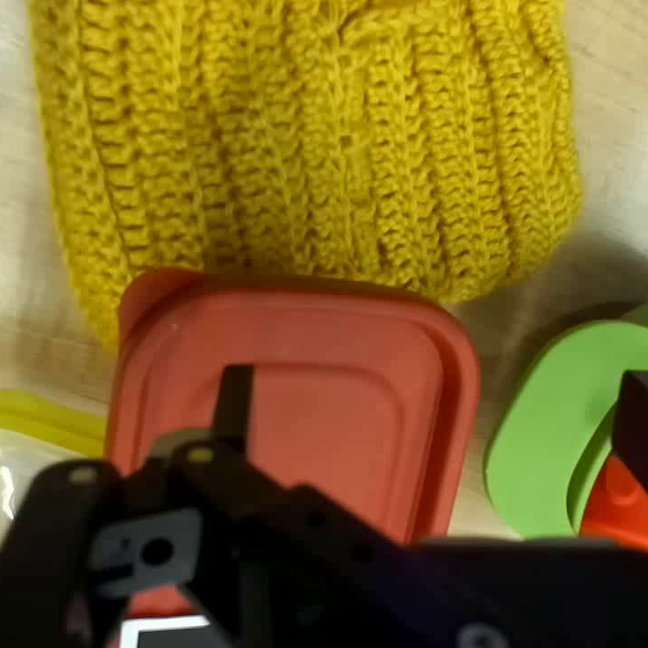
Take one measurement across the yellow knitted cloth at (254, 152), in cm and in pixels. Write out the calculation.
True span ~ 19.4 cm
Opposite edges: (51, 175), (570, 118)
Span in pixels = sqrt((570 - 51)**2 + (175 - 118)**2) = 522 px
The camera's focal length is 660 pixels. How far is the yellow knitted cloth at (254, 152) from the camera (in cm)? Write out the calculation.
Depth = focal length * true span / span in pixels = 660 * 19.4 / 522 = 24.5 cm
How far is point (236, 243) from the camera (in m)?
0.222
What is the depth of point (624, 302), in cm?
32.7
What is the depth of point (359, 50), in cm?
22.2
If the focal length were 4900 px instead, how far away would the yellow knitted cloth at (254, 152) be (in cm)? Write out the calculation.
Depth = focal length * true span / span in pixels = 4900 * 19.4 / 522 = 182.1 cm
